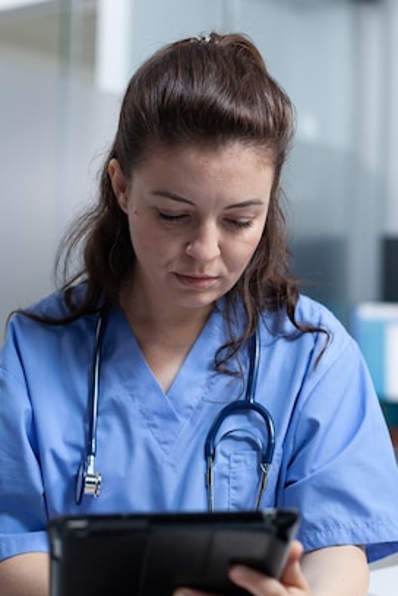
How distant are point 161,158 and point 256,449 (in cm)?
36

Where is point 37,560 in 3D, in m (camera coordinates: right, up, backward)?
(-0.18, -0.29, -1.30)

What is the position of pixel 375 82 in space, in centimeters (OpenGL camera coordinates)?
(61, 75, -411)

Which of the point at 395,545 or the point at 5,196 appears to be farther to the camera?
the point at 5,196

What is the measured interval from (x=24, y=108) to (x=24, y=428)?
1.61 m

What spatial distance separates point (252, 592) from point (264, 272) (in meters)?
0.59

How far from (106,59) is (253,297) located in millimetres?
1682

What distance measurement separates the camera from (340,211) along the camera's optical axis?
3949 mm

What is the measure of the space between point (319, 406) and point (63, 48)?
1787 mm

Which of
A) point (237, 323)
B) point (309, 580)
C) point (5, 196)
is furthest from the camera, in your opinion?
point (5, 196)

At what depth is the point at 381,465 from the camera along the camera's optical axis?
1.38m

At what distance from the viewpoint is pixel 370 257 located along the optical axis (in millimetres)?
4055

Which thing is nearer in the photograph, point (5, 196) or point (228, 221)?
point (228, 221)

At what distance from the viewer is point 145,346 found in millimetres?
1476

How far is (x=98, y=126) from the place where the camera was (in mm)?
3009

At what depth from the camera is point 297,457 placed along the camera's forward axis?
4.56 feet

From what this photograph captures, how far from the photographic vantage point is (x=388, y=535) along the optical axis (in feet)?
4.37

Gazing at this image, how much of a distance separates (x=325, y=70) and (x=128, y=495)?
277 cm

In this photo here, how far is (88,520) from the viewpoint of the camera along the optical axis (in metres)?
0.94

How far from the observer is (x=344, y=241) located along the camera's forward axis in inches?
157

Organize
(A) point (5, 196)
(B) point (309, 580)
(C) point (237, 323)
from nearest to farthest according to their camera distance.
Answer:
(B) point (309, 580) → (C) point (237, 323) → (A) point (5, 196)

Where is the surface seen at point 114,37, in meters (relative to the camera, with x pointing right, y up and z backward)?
(-0.22, 0.67, -3.08)

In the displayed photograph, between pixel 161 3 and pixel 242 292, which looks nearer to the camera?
pixel 242 292
